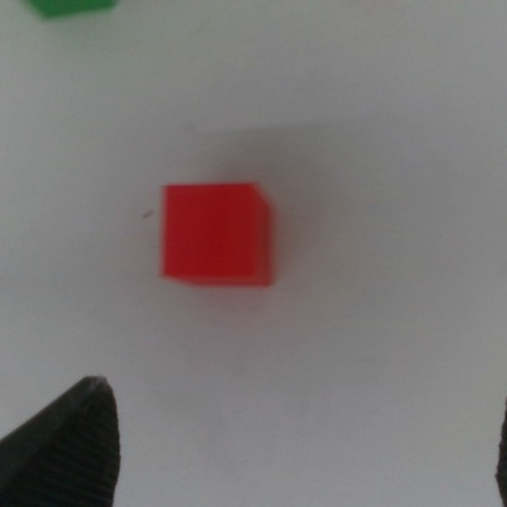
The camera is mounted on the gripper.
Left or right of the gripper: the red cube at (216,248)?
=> Left
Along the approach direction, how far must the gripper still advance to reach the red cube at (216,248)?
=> 17.8 centimeters
